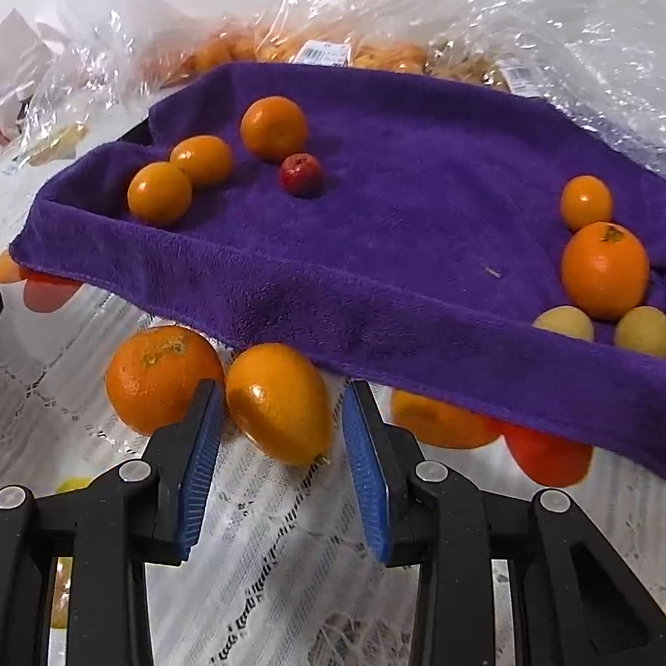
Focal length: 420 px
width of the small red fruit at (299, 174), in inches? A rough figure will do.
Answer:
Around 1 inch
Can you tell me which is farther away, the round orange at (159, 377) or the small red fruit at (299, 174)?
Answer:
The small red fruit
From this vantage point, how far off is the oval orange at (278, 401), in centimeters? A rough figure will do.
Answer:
Around 11 centimeters
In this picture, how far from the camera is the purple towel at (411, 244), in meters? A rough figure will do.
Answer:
Around 0.19 meters
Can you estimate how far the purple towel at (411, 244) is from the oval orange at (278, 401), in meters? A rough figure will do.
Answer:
Around 0.11 meters
